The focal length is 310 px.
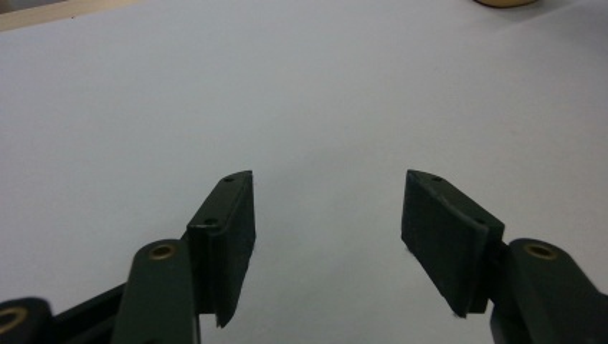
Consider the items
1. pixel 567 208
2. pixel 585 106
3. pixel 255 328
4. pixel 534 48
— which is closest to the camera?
pixel 255 328

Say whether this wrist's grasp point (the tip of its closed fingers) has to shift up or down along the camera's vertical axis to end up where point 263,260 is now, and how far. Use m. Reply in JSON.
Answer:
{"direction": "down", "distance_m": 0.036}

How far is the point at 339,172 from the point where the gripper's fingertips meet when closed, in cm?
7.5

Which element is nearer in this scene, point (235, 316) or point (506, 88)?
point (235, 316)

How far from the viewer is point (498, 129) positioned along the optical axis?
0.211 meters

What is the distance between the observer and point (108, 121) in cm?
21.3

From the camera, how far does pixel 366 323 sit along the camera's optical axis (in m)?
0.137

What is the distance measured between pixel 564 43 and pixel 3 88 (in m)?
0.462

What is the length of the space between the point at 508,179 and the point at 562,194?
30 mm

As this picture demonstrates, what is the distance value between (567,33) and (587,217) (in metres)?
0.213

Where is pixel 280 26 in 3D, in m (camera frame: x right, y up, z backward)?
(-0.022, 0.136, -0.290)

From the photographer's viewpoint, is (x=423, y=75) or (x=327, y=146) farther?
(x=423, y=75)

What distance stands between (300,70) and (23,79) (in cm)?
21.3

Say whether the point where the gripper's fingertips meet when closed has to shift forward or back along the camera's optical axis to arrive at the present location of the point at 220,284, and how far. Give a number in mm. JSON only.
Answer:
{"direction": "back", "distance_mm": 41}

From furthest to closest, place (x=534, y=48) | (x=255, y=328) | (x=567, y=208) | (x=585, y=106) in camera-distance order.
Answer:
(x=534, y=48) → (x=585, y=106) → (x=567, y=208) → (x=255, y=328)

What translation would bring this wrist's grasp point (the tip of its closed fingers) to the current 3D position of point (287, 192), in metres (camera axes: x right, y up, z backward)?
(-0.019, -0.004, -0.065)

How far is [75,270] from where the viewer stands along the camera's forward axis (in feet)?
0.495

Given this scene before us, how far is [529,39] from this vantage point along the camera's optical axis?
11.07 inches

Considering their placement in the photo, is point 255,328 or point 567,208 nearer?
point 255,328

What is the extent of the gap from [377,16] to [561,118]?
0.180 metres

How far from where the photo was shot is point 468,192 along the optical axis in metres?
0.179

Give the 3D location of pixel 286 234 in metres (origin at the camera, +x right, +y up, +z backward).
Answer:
(-0.010, -0.033, -0.163)

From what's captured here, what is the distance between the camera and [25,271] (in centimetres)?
15.0

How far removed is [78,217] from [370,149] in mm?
173

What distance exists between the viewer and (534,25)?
0.296 metres

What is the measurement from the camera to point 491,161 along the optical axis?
19.4cm

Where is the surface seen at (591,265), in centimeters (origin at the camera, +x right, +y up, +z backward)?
(14.2, -4.6, -15.3)
